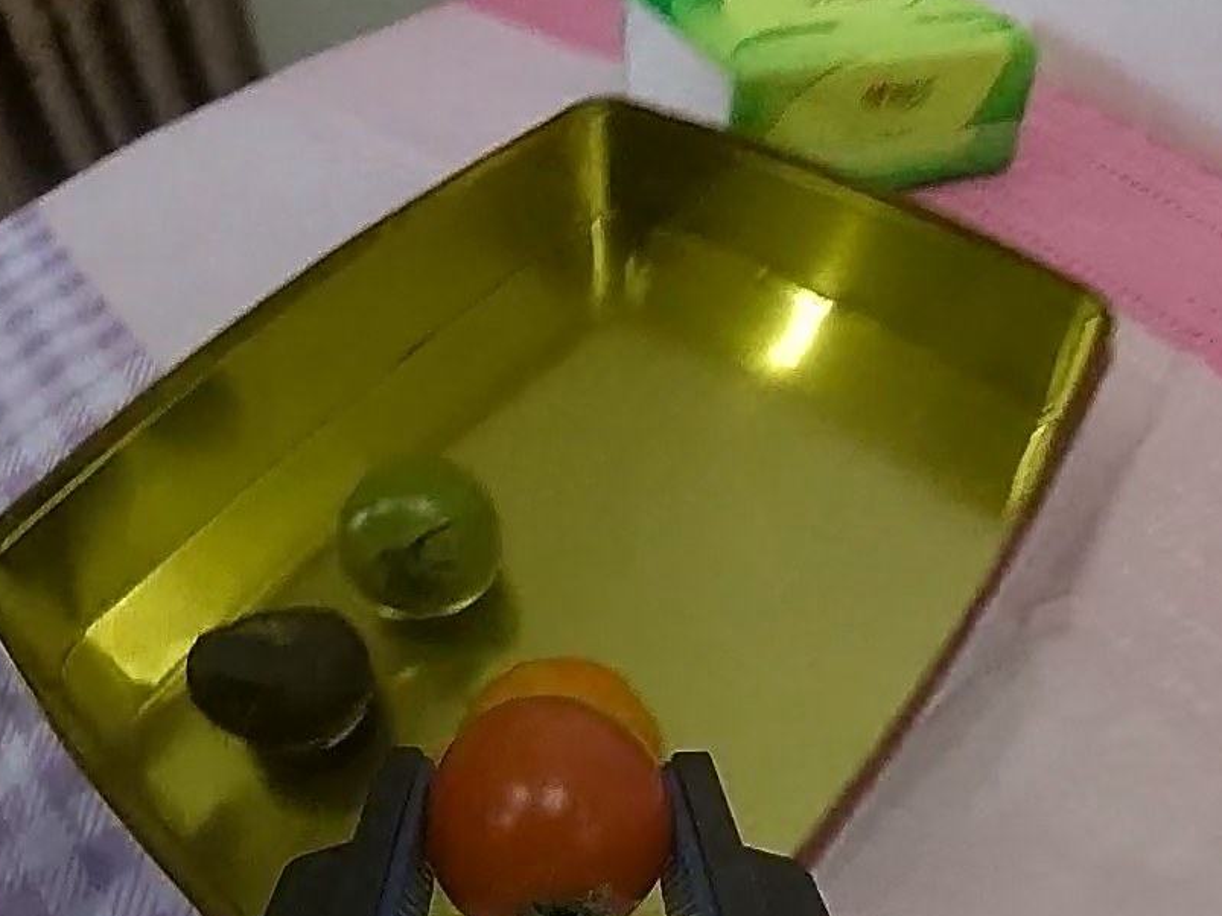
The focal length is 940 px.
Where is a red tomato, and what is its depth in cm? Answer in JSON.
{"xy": [550, 817], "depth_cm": 10.1}
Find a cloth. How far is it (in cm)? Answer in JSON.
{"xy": [1125, 796], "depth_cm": 17.7}
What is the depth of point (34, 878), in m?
0.190
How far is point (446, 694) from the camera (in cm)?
21.1
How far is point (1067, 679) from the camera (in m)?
0.196
